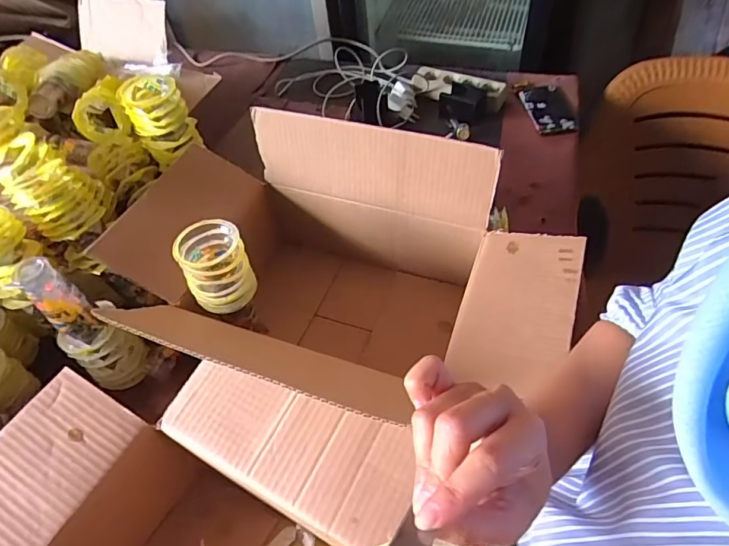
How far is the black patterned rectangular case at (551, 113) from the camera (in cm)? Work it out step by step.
Edges: (536, 86), (563, 134)
Actual span ≈ 11.3 cm
Span in pixels = √((563 − 536)² + (134 − 86)²) = 55 px
Focal length ≈ 480 px
Distance = focal length × actual span ÷ span in pixels = 480 × 11.3 ÷ 55 = 98.6 cm
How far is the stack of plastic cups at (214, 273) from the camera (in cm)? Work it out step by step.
Edges: (196, 222), (239, 311)
Actual span ≈ 11.6 cm
Span in pixels = √((239 − 196)² + (311 − 222)²) = 99 px
Distance = focal length × actual span ÷ span in pixels = 480 × 11.6 ÷ 99 = 56.2 cm
